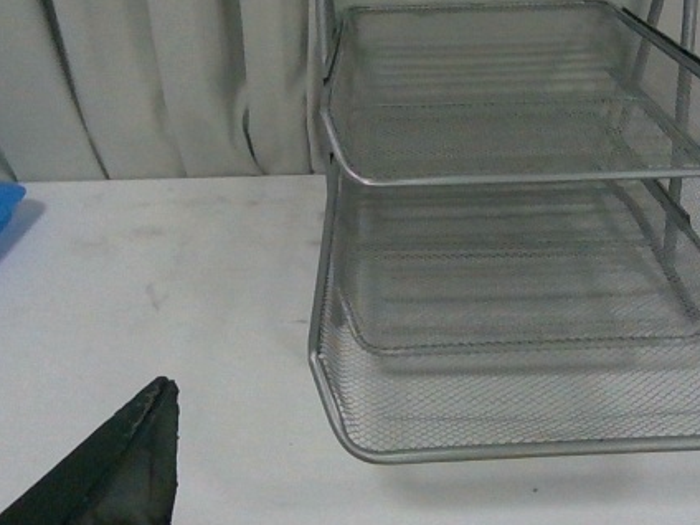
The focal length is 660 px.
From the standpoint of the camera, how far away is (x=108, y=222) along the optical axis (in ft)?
2.243

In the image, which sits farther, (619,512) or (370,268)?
(370,268)

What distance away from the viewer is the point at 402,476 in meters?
0.410

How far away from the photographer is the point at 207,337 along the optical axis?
20.81 inches

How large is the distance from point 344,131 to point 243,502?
24.2 centimetres

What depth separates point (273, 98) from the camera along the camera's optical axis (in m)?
0.674

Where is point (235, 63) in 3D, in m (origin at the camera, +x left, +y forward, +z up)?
(0.117, 0.664, 0.203)

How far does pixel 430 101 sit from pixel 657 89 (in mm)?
239

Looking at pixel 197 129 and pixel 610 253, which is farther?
pixel 197 129

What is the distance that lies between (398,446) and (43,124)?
23.19 inches

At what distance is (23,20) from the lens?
636mm

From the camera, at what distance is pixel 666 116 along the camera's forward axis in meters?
0.485

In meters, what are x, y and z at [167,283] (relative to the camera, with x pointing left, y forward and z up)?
(0.162, 0.592, -0.018)

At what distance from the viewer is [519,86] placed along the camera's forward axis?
2.235 feet

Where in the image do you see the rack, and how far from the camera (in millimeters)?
(532, 243), 610 millimeters

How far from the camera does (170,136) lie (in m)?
0.716

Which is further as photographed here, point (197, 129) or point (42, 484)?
point (197, 129)

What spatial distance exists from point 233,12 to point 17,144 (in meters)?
0.294
